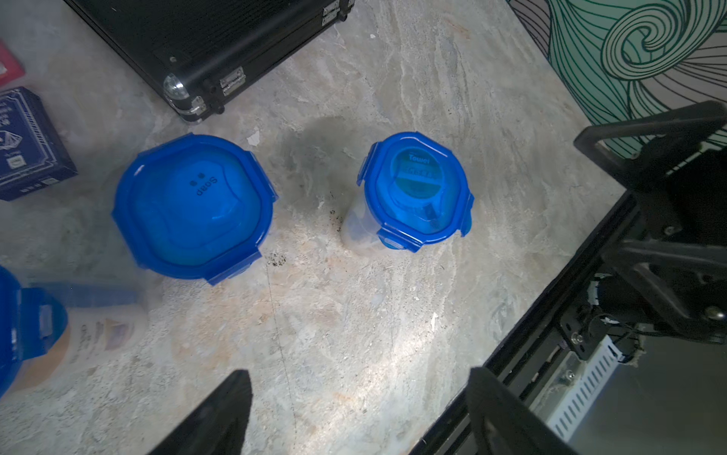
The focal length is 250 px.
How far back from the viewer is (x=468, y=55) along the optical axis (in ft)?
1.446

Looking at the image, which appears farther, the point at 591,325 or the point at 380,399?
the point at 591,325

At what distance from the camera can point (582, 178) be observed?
0.462 metres

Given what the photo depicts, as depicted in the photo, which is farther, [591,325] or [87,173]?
[591,325]

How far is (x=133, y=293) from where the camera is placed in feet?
0.811

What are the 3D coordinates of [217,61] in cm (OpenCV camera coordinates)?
(-14.4, -16.4, 26.1)

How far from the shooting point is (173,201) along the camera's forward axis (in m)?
0.153

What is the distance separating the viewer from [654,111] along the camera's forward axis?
0.473 meters

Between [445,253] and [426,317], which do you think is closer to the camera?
[426,317]

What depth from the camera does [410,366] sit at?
1.028 ft

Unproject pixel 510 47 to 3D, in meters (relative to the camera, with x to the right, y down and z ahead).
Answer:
(0.286, -0.324, 0.476)

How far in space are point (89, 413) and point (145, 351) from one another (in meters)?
0.063

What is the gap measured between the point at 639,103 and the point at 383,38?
0.504 metres

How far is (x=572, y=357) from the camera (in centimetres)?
37.0

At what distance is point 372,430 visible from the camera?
0.951ft

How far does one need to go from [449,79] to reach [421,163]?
29.2 centimetres

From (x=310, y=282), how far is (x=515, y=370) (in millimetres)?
303

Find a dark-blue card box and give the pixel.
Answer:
(28, 145)
